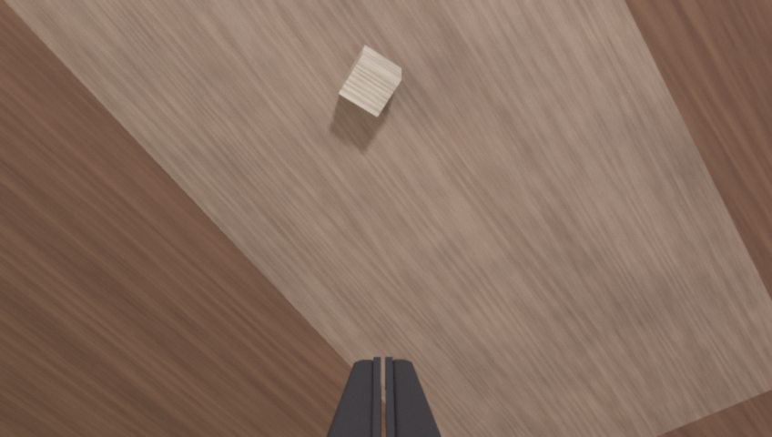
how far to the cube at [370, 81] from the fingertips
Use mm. Approx. 214mm.
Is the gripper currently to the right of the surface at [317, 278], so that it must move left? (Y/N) Y.
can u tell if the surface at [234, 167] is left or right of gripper Left.
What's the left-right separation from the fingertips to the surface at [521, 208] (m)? 0.088m right.
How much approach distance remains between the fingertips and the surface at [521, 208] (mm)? Approx. 235mm.
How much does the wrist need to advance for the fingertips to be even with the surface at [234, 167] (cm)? Approx. 24.1cm.
